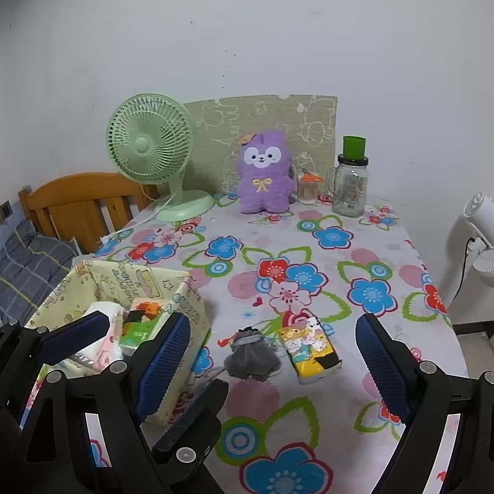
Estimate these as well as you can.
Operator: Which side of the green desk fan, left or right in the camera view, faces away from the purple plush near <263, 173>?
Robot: left
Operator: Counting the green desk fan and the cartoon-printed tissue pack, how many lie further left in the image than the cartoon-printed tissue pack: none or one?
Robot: one
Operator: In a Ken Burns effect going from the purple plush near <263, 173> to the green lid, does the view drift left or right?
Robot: right
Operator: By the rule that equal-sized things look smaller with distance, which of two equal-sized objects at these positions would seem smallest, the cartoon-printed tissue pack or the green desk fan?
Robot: the green desk fan
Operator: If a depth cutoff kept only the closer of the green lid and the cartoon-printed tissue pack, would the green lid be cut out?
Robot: yes
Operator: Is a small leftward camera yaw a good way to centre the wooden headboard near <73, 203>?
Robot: yes
